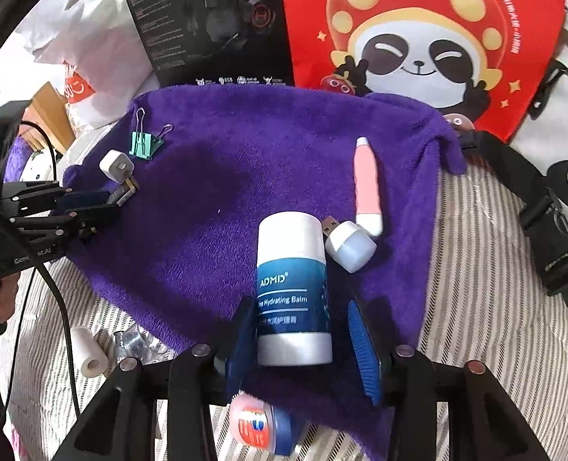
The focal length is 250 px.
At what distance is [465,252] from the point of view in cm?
13.9

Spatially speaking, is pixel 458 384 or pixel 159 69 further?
pixel 159 69

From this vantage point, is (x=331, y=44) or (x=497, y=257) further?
(x=331, y=44)

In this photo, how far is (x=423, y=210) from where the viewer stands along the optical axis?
0.407 feet

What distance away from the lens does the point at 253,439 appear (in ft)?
0.302

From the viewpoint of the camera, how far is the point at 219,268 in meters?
0.156

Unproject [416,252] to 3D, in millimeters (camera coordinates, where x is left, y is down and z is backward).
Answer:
(-67, 11, -113)

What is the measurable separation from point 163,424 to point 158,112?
1.026ft

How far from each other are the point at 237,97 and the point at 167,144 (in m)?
0.089

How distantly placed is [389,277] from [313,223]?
0.175ft

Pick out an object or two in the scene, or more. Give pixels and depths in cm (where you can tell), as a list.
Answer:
- towel (225, 192): 18.6 cm
- white roll (88, 353)
- pink pen (367, 184): 15.7 cm
- small Vaseline jar (258, 426): 9.4 cm
- white USB plug (351, 246): 12.8 cm

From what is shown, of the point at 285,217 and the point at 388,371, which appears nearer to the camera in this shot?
the point at 388,371

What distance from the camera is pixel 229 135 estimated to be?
0.720ft

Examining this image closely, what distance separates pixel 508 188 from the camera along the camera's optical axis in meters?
0.157

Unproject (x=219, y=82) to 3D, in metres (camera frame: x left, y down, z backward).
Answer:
(0.083, -0.183, -0.260)

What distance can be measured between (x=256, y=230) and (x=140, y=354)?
0.124 m

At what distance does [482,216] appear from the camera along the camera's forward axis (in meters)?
0.151

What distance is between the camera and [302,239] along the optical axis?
0.119 metres
